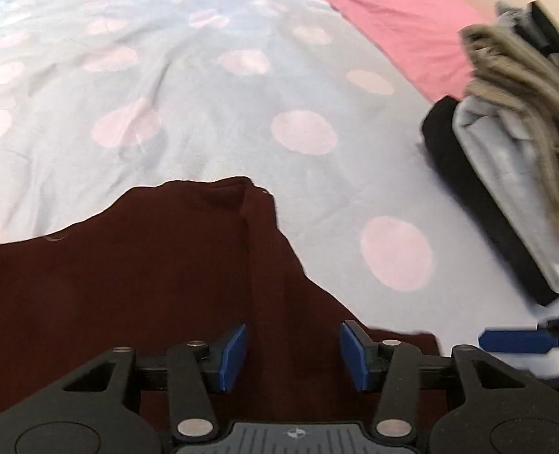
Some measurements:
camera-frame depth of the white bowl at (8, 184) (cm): Can't see any white bowl.
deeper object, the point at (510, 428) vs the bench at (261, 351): No bench in view.
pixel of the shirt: (113, 300)
